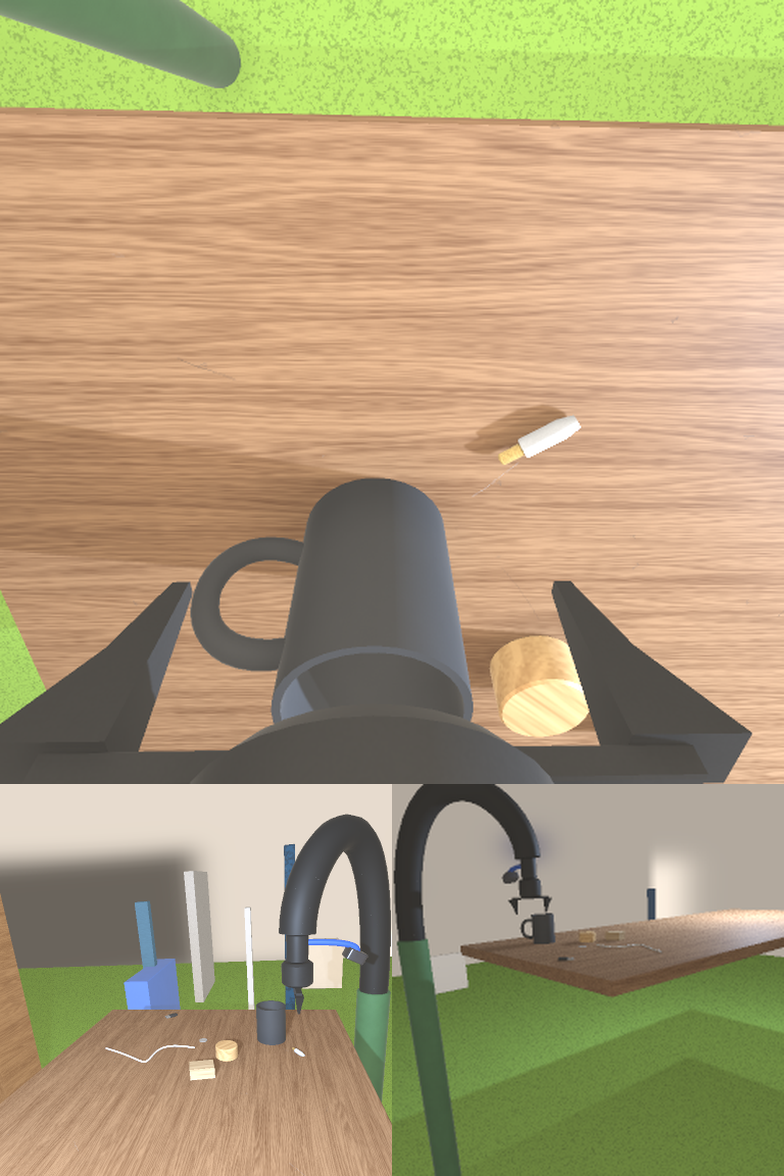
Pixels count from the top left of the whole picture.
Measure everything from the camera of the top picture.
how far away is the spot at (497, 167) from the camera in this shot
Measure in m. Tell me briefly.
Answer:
Relative to the camera, the spot at (497, 167) sits at a depth of 0.170 metres.
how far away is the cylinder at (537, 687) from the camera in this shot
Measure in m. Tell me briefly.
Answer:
Relative to the camera, the cylinder at (537, 687) sits at a depth of 0.251 metres.
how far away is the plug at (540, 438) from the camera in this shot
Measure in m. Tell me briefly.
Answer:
Relative to the camera, the plug at (540, 438) sits at a depth of 0.209 metres.
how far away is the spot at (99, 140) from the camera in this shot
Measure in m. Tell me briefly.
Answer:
Relative to the camera, the spot at (99, 140) sits at a depth of 0.164 metres.
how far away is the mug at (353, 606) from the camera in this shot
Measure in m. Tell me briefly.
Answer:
Relative to the camera, the mug at (353, 606) sits at a depth of 0.163 metres.
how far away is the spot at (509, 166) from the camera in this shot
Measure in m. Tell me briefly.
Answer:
Relative to the camera, the spot at (509, 166) sits at a depth of 0.169 metres.
